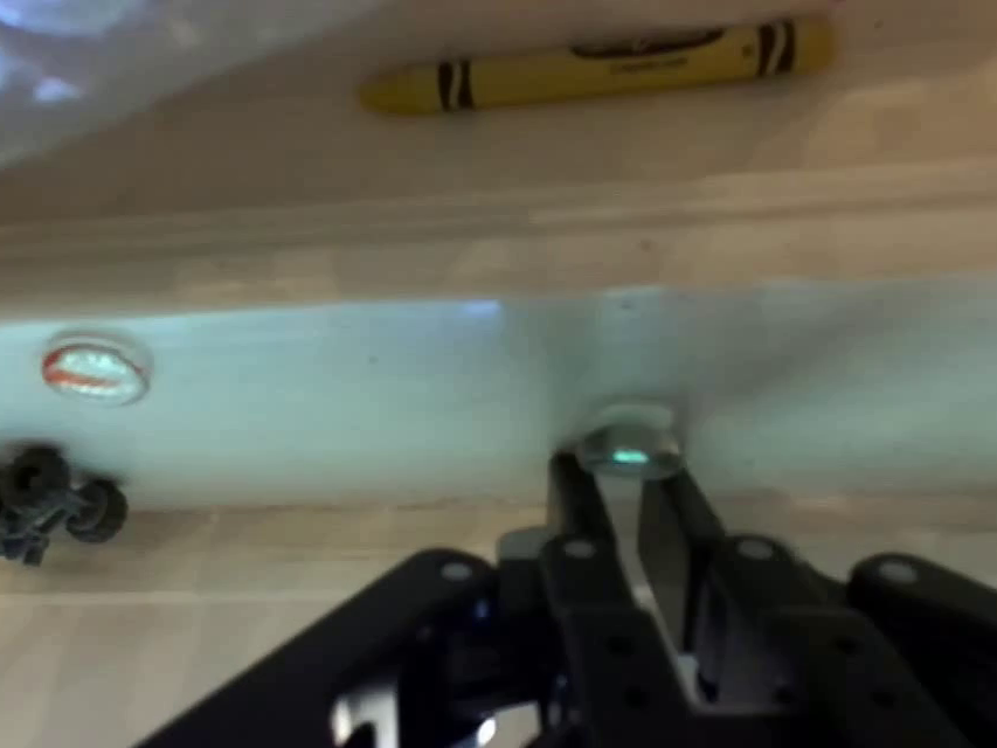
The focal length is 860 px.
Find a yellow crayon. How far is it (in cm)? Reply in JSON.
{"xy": [783, 48], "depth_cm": 15.8}
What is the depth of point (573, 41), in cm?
16.4
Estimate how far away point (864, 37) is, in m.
0.161
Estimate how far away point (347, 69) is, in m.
0.171
